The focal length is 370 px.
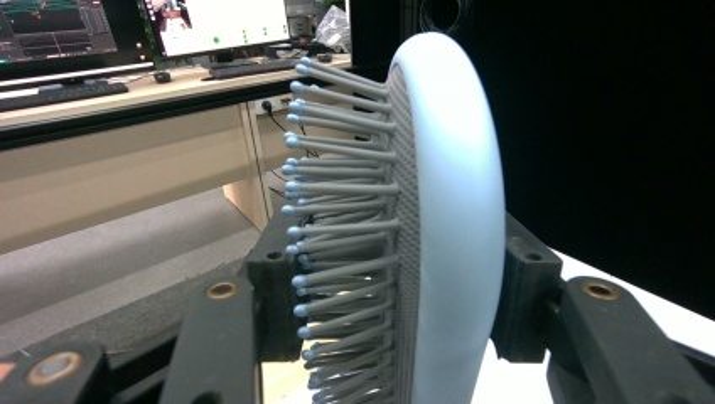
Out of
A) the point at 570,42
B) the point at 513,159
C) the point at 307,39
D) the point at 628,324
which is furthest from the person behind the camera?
the point at 307,39

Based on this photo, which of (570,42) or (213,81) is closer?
(570,42)

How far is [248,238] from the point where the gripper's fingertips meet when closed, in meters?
1.77

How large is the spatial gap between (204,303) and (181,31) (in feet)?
5.89

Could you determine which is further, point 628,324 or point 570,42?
point 570,42

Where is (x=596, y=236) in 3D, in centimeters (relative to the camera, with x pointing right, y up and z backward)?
(62.3, -8.8, -94.9)

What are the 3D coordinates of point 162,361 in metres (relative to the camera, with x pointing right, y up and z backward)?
(-0.035, -0.029, -0.066)

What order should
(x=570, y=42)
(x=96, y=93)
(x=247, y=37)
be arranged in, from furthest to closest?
(x=247, y=37) > (x=96, y=93) > (x=570, y=42)

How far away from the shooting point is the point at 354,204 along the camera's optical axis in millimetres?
86

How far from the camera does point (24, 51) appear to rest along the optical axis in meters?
1.30

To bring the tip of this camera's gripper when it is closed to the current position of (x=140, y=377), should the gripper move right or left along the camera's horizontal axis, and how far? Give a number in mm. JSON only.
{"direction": "left", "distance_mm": 48}

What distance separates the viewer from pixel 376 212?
0.09 meters

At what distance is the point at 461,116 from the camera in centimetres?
6.5

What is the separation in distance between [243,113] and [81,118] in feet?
2.41

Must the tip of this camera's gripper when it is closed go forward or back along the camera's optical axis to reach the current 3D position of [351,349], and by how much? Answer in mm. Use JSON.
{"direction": "back", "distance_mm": 31}

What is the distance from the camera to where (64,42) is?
1.35 meters

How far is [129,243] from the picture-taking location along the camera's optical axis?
180.1 centimetres

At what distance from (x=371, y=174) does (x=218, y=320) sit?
0.150 ft

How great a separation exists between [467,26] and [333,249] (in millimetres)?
1167

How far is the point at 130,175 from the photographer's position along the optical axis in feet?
4.34

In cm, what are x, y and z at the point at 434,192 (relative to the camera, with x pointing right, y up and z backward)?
(1.3, 0.2, -6.4)

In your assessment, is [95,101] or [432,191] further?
[95,101]

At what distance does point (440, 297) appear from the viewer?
66mm

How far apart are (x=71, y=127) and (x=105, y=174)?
55.8 cm

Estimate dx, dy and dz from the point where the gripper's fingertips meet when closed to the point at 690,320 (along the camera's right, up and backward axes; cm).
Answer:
(35.8, -12.3, -28.8)

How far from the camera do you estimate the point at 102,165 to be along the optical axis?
1.25 metres

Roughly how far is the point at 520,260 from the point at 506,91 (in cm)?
108.3
